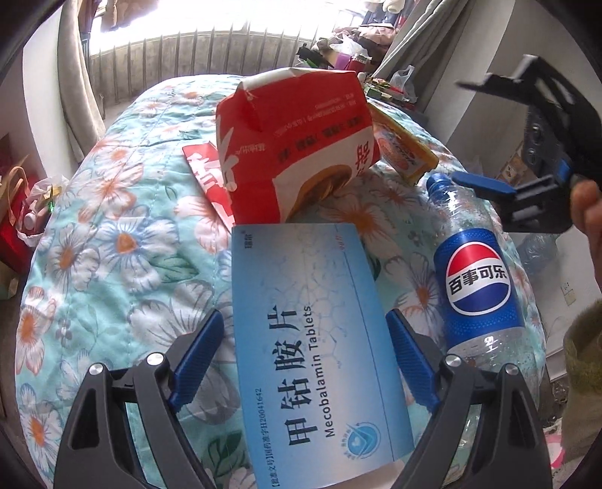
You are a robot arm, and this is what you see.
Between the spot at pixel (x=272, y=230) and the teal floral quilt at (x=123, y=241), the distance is four inches.
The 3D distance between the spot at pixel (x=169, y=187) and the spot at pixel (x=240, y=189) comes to three inches.
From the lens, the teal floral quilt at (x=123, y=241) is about five inches away.
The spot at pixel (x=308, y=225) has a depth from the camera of five inches.
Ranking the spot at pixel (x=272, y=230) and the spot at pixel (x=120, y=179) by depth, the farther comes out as the spot at pixel (x=120, y=179).
